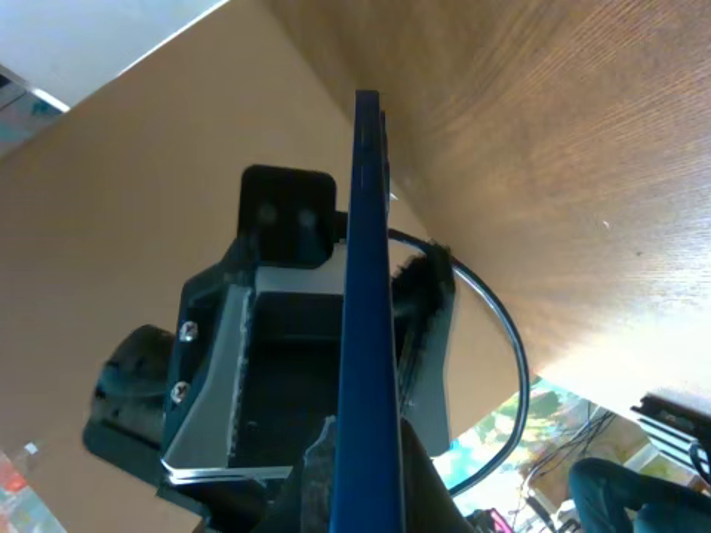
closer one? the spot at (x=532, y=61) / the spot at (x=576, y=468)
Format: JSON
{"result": "spot at (x=532, y=61)"}
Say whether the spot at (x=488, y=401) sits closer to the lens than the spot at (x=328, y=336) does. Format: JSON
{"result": false}
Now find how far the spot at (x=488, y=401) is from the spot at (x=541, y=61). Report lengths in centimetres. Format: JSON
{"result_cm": 61.5}
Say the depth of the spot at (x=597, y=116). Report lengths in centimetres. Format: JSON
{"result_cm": 27.9}
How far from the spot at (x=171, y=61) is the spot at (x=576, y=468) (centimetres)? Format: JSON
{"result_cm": 182.8}
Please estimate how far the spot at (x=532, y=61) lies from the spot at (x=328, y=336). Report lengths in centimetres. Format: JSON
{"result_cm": 22.6}
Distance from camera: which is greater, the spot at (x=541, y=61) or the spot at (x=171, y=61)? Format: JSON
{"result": "spot at (x=171, y=61)"}
